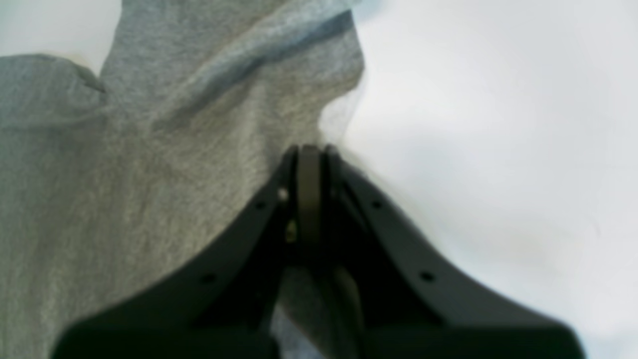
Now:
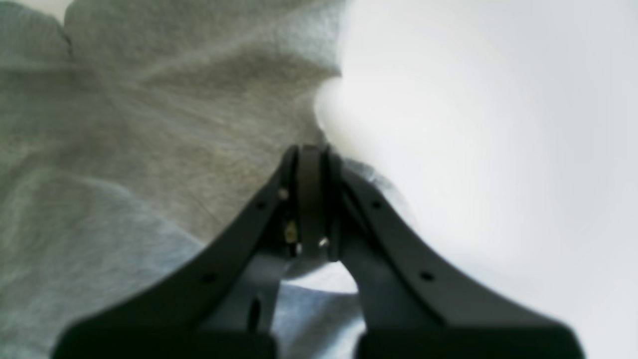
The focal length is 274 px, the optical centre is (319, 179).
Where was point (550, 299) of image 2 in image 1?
out of view
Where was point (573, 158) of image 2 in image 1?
out of view
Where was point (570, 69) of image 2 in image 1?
out of view
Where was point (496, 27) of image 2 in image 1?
out of view
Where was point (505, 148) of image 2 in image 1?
out of view
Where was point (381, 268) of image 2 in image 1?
on the gripper
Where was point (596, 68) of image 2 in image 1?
out of view
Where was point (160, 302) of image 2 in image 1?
on the gripper
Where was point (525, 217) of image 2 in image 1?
out of view
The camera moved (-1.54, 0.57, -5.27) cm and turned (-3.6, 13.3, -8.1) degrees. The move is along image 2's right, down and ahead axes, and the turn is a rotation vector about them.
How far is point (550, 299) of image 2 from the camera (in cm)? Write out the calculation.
Same point in image 1: out of view, so can't triangulate
Depth by eye ≈ 15.0 cm
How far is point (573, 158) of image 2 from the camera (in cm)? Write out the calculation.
Same point in image 1: out of view, so can't triangulate
Depth by eye ≈ 15.8 cm
